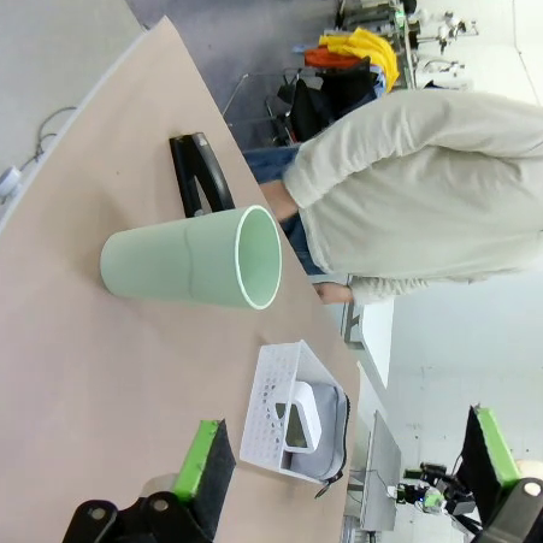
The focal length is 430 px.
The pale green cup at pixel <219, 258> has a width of 7.1 centimetres.
